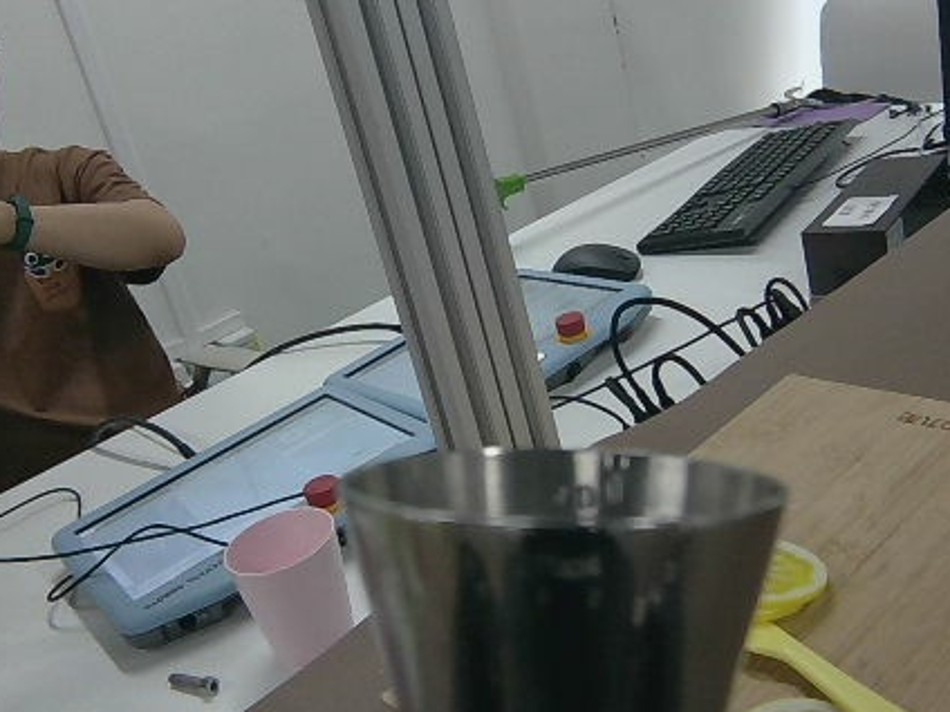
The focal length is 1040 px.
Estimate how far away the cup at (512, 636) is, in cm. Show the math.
Physical size ≈ 5.2 cm
Endpoints: (379, 636), (742, 636)
Size in the image = 742 - 379 = 363 px
Depth = focal length · physical size / size in the image = 1040 · 5.2 / 363 = 14.9 cm
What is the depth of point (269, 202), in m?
2.642
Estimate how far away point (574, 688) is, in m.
0.140
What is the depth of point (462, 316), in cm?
52.7
